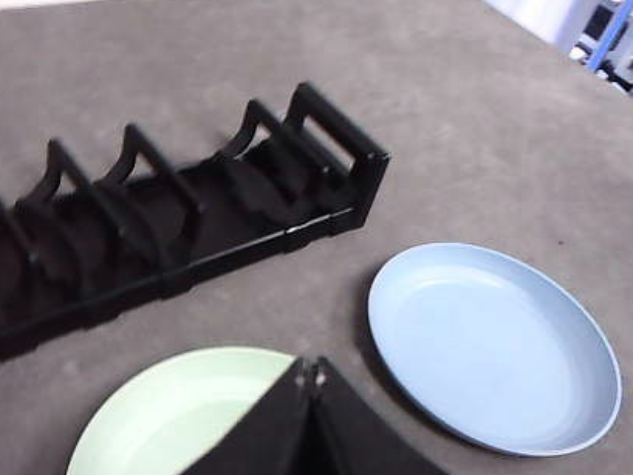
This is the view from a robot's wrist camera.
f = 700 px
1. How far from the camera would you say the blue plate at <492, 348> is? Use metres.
0.56 m
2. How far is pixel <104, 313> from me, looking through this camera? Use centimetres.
48 cm
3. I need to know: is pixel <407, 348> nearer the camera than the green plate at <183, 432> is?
No
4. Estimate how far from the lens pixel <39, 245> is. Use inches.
19 in
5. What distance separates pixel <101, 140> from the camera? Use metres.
0.62 m
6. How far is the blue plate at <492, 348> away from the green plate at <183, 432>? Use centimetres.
26 cm
